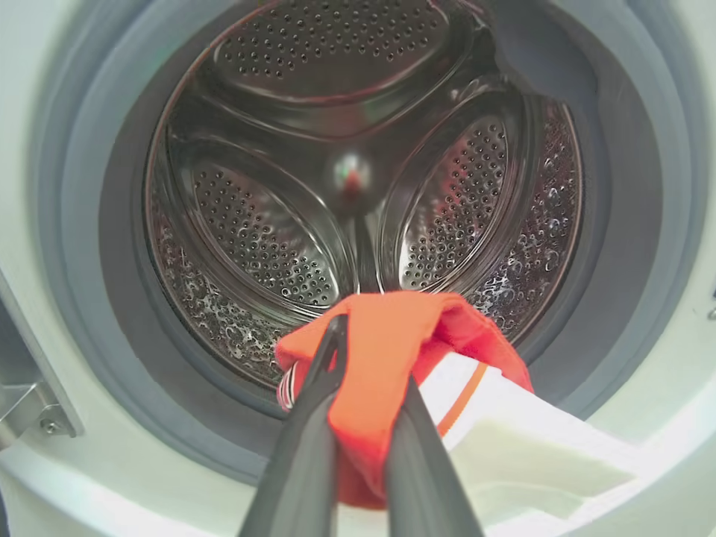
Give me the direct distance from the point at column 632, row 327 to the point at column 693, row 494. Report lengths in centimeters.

~16.8 cm

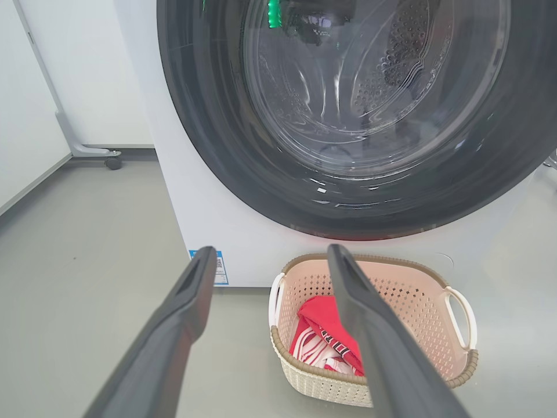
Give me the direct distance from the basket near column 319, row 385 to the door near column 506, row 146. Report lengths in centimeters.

~36.3 cm

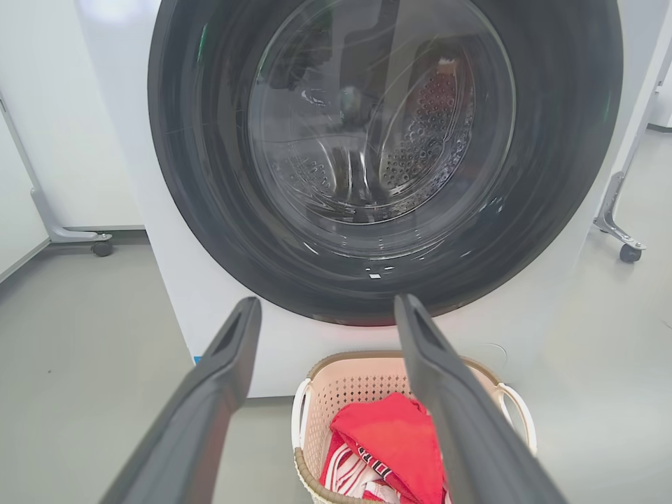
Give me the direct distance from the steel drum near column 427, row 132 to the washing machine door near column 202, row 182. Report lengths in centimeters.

~26.1 cm

